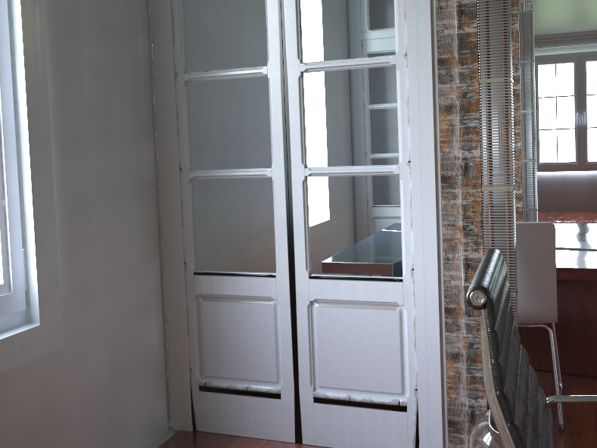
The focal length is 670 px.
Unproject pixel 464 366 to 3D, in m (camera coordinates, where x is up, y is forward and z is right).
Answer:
(-0.55, 2.61, 0.64)

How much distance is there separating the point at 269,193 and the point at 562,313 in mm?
1808

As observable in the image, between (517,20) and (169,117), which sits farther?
(517,20)

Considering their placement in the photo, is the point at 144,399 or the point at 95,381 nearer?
the point at 95,381

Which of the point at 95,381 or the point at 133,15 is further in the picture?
the point at 133,15

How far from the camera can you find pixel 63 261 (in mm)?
2480

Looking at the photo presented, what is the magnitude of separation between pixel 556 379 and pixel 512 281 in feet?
2.37

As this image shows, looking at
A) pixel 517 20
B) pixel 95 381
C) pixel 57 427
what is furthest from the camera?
pixel 517 20

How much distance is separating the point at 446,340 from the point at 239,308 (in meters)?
0.91

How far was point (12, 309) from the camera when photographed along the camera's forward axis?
2.35m

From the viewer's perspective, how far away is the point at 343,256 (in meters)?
2.78

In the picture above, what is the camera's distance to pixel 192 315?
10.0 ft

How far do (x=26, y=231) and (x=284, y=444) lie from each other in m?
1.40

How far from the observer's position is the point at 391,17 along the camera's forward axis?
8.47 ft

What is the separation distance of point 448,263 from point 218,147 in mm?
1101

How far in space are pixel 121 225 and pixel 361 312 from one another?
3.46 ft

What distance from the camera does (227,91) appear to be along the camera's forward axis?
2.87 meters

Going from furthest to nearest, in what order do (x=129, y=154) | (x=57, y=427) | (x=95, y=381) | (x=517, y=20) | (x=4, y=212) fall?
1. (x=517, y=20)
2. (x=129, y=154)
3. (x=95, y=381)
4. (x=57, y=427)
5. (x=4, y=212)

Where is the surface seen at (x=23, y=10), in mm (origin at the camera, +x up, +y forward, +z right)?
(724, 2253, -936)

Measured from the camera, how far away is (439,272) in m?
2.63

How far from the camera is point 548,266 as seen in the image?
283 centimetres

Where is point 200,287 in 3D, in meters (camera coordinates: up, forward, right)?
(-0.28, 3.02, -0.44)

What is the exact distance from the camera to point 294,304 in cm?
286
